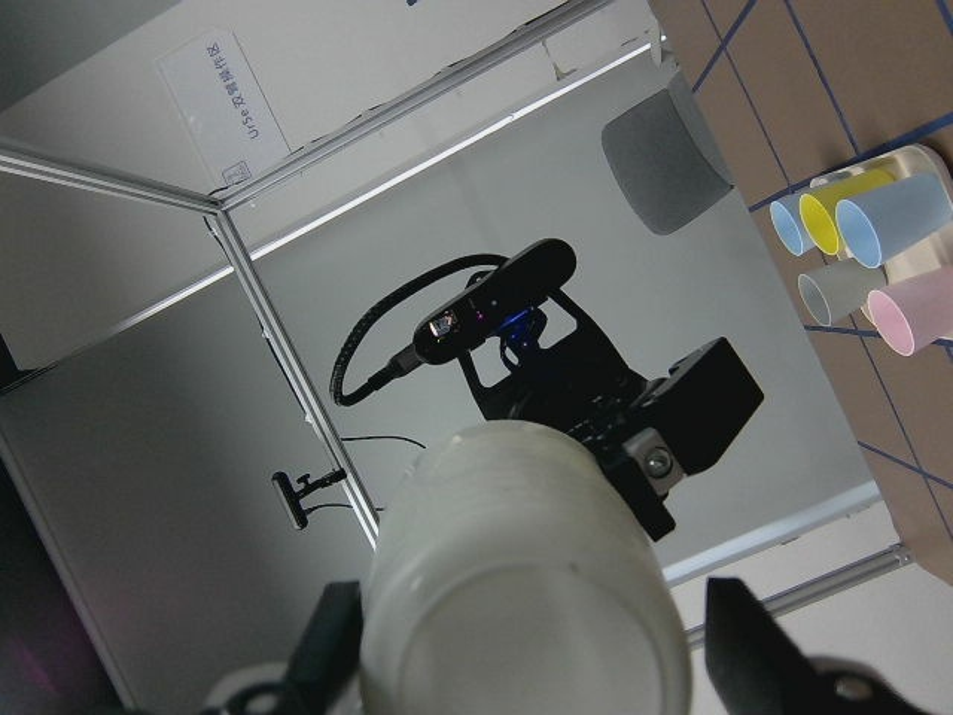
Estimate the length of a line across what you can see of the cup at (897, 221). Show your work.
True size ~ 6.2 cm
Endpoints: (881, 188), (910, 246)
Size in the image = sqrt((910 - 881)**2 + (246 - 188)**2) = 65 px
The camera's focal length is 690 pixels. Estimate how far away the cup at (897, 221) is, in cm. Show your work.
Depth = focal length * true size / size in the image = 690 * 6.2 / 65 = 65.8 cm
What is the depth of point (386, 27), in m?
2.37
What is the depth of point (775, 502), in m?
2.26
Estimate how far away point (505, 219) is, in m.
2.35
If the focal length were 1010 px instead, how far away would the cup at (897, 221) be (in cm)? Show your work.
Depth = focal length * true size / size in the image = 1010 * 6.2 / 65 = 96.3 cm
